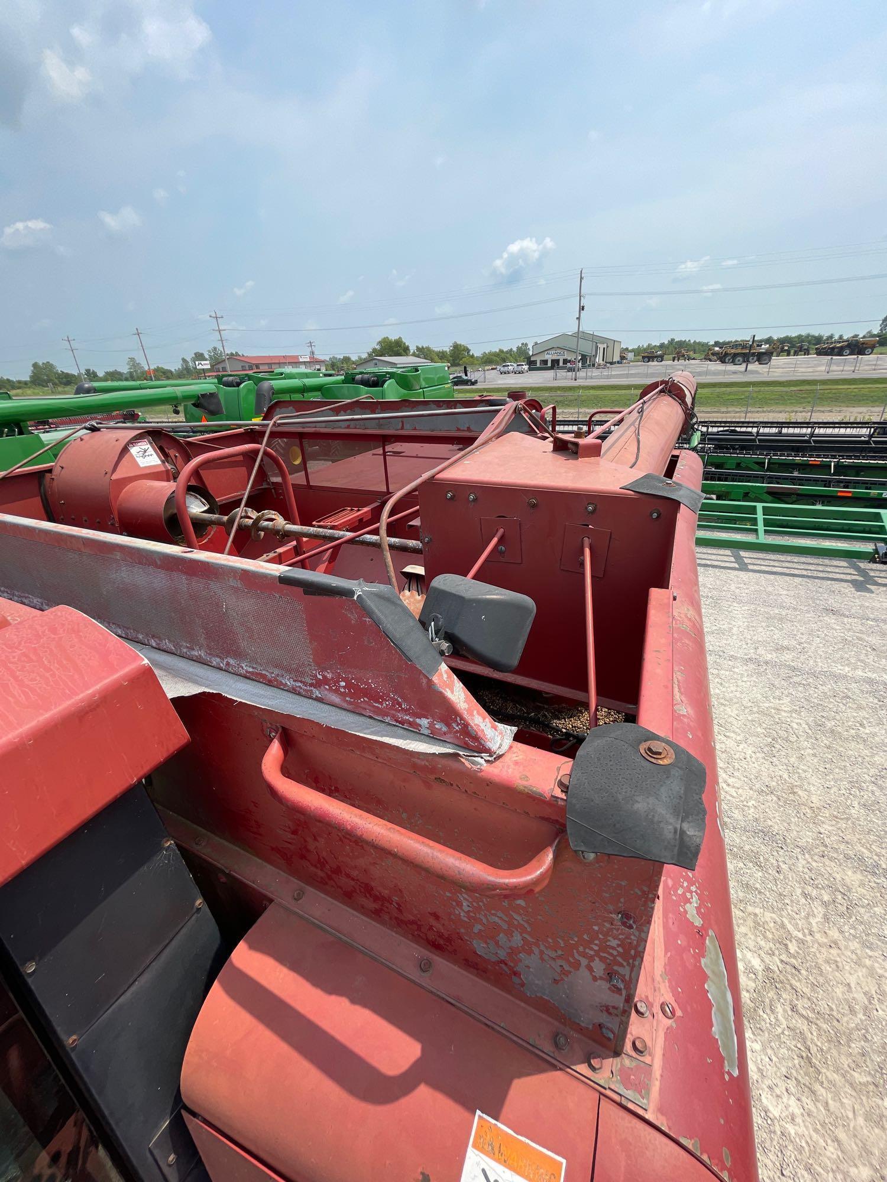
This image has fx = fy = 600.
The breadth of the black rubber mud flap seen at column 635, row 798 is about 179 mm.
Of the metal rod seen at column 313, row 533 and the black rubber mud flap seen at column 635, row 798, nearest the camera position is the black rubber mud flap.
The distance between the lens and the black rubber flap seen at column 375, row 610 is 845 mm.
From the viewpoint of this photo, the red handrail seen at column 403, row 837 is 800 mm away.
